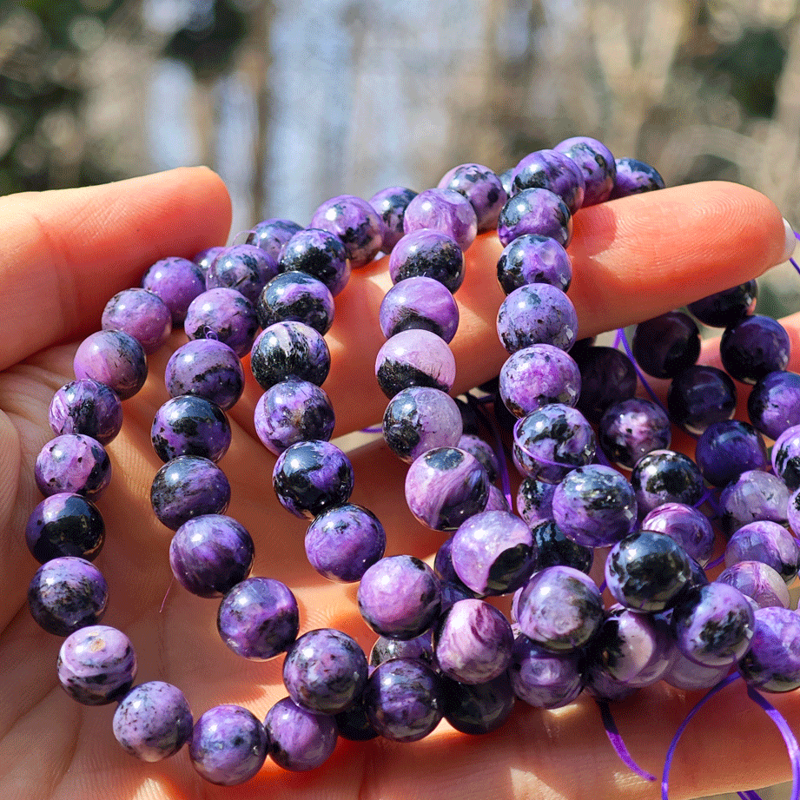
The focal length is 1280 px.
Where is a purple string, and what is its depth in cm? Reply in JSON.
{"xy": [619, 742], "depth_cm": 15.3}
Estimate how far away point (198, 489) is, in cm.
16.1
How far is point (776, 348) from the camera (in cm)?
19.1
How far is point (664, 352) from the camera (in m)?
0.195
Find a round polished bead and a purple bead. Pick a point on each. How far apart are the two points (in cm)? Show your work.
Round polished bead: pixel (211, 555), depth ≈ 15.4 cm
Purple bead: pixel (493, 552), depth ≈ 14.8 cm
Difference in the image plane ≈ 3.3 cm
Depth difference = 15.4 - 14.8 = 0.6 cm
Total distance = √(difference in the image plane² + depth difference²) = √(3.3² + 0.6²) = 3.4 cm
